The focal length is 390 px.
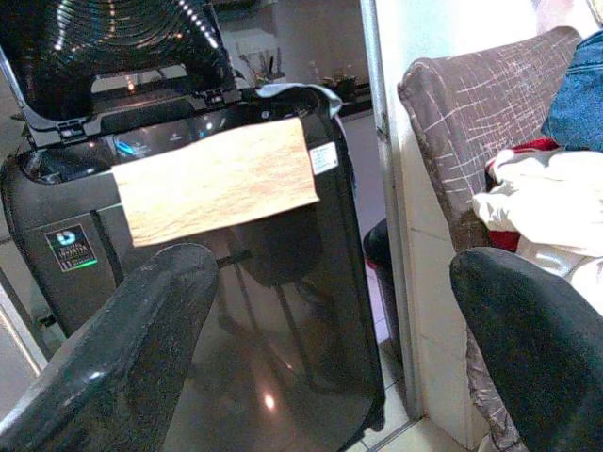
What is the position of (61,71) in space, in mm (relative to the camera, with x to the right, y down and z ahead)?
(-425, -278, 668)

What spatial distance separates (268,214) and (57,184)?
0.31m

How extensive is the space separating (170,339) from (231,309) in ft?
1.97

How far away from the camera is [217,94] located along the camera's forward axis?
832 mm

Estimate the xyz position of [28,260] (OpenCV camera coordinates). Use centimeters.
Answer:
(-36.2, 4.3, 50.1)

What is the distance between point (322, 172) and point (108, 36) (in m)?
0.46

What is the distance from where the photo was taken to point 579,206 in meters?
0.33

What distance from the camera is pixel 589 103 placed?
35.0cm

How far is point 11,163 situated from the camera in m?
0.52

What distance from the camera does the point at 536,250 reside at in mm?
358

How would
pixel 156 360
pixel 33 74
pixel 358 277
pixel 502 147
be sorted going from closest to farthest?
pixel 156 360, pixel 502 147, pixel 33 74, pixel 358 277

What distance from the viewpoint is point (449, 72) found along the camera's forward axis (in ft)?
1.63

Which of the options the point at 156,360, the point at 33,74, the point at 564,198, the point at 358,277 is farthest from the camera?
the point at 358,277

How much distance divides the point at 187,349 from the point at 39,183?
0.54 meters

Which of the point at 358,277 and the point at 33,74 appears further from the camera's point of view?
the point at 358,277

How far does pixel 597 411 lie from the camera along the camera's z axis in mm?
57

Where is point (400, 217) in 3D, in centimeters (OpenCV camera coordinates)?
(21.2, -2.1, 81.5)

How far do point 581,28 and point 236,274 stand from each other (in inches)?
29.98

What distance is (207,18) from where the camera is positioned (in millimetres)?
806

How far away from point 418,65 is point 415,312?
0.60 metres

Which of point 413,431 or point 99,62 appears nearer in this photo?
point 99,62

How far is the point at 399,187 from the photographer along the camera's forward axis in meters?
0.79

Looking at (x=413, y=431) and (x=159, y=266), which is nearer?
(x=159, y=266)
